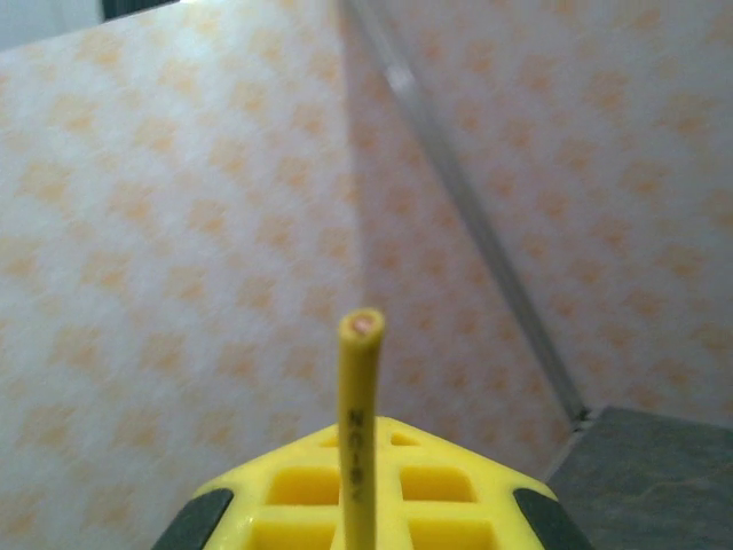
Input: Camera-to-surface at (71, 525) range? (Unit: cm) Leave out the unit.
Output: 51.0
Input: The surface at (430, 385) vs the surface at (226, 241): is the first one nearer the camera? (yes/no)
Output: no
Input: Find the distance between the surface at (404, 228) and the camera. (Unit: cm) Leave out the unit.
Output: 75.7
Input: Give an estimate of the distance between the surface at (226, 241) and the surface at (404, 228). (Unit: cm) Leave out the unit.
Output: 29.3
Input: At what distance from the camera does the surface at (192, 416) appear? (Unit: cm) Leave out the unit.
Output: 57.9
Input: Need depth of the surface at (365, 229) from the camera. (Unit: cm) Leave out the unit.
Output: 72.3
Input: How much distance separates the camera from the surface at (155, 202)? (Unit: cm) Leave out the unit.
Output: 58.4
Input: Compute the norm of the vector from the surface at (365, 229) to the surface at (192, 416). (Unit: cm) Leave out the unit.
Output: 36.9
